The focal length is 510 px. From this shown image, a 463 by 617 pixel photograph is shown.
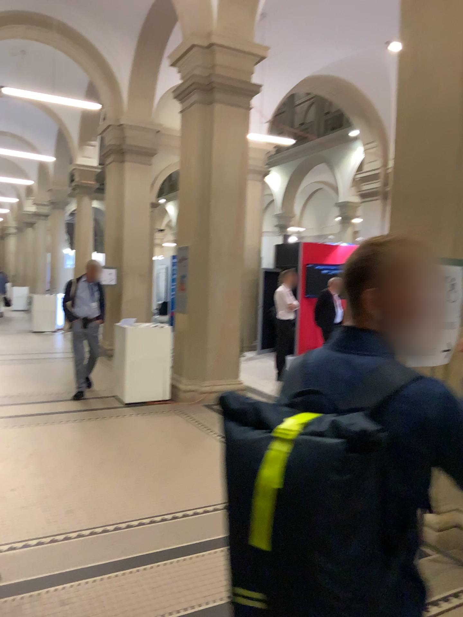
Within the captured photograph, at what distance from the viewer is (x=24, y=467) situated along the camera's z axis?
4.25 m

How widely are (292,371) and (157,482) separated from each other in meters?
3.18

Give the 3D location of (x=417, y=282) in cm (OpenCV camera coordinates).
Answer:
(42, -6, 115)

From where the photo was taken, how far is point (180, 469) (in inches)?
171

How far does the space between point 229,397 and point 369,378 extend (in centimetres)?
31

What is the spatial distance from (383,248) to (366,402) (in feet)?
1.15

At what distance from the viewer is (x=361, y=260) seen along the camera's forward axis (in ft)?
3.87

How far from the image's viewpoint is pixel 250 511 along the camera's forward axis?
1020 millimetres

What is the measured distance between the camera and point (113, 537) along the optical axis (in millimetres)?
3209

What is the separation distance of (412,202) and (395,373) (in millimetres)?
2678

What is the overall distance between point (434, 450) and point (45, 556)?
8.74ft

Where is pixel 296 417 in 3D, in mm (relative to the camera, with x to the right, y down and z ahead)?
(133, 229, 1063)

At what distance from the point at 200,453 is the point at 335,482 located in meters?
4.02

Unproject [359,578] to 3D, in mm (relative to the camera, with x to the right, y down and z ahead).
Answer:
(235, 504, 951)

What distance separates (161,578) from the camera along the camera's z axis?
280cm

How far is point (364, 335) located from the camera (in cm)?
118

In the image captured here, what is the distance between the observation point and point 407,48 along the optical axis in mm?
3441

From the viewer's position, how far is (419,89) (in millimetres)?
3398
